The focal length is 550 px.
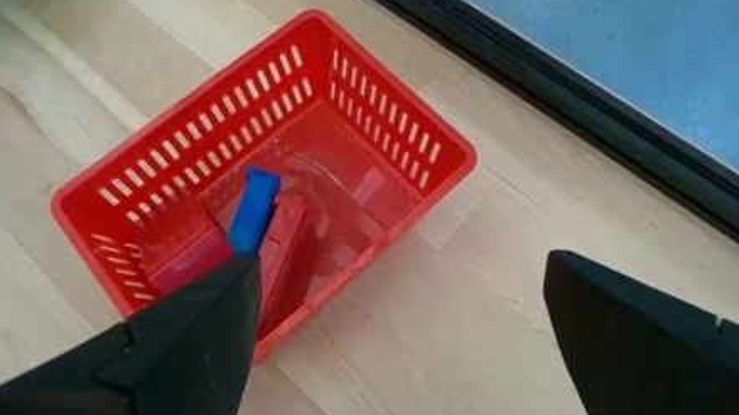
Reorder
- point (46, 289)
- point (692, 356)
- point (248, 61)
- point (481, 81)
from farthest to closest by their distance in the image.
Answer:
point (481, 81), point (46, 289), point (248, 61), point (692, 356)

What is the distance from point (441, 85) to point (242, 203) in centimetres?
13.3

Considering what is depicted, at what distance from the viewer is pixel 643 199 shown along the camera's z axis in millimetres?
283

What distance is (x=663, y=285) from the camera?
268 mm

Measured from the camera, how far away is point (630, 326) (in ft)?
0.263

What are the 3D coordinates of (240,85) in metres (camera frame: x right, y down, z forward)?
(-0.062, -0.059, 0.258)

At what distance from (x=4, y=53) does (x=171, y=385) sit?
0.348m

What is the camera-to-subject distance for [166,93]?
31.4cm

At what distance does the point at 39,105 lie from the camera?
0.313 metres

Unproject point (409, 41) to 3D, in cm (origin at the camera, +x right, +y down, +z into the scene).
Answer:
(2.3, -9.9, 32.1)

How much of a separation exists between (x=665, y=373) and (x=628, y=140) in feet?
0.761

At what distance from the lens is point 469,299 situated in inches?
10.59

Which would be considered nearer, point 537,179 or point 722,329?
point 722,329

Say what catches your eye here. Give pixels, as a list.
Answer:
- red mesh basket [269,169]

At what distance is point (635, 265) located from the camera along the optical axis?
272 mm

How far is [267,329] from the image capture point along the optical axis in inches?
10.18

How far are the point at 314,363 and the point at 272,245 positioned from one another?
0.202 feet

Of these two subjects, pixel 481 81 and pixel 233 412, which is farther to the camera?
pixel 481 81
